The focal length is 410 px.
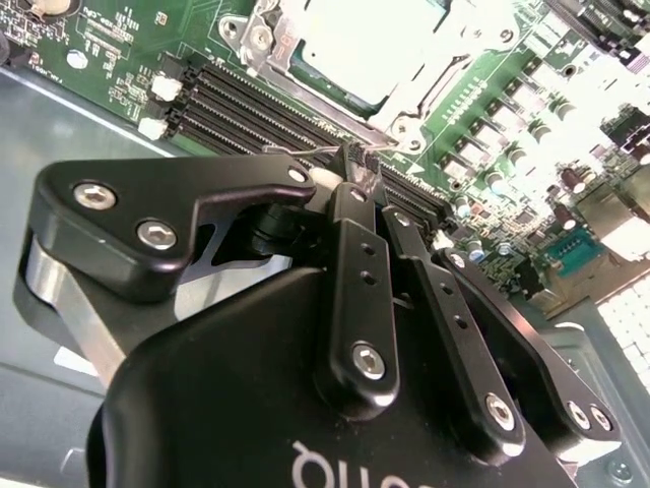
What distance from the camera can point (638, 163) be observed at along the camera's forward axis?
0.191 metres

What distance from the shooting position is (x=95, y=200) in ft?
0.239

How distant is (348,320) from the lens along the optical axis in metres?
0.075

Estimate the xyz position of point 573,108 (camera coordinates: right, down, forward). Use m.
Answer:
(0.107, -0.057, 0.170)

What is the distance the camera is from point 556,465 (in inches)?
3.15

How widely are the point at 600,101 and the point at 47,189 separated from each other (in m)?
0.205

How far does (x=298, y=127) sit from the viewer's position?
0.187 m

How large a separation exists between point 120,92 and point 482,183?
0.179m

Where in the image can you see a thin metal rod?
[304, 153]

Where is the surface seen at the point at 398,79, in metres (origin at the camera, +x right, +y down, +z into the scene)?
(0.031, -0.067, 0.165)

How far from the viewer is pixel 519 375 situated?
4.03 inches

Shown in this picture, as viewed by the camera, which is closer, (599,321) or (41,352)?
(41,352)

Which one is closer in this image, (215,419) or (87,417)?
(215,419)

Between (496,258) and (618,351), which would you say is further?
(496,258)

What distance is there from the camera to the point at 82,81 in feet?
0.592

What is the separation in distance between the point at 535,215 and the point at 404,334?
0.522 ft

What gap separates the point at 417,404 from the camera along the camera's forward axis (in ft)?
0.247
